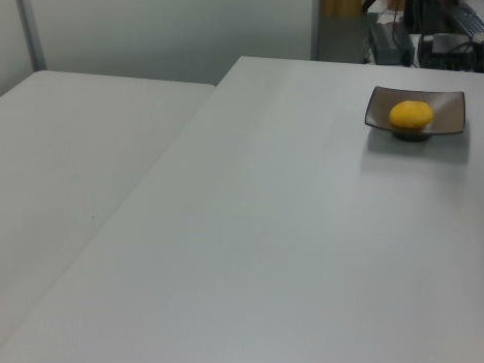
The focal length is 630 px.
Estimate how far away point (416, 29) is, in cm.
126.3
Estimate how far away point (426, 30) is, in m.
1.149
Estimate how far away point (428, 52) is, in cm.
119.5
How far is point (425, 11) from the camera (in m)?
1.129
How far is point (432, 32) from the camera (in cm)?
114.7
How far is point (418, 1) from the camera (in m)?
1.168
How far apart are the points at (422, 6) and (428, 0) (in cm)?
2.3
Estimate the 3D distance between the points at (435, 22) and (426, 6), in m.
0.034
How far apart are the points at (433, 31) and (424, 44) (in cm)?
3.7
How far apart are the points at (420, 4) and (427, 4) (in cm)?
4.5
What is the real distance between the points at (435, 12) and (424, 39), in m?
0.058
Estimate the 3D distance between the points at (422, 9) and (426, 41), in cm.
5.8
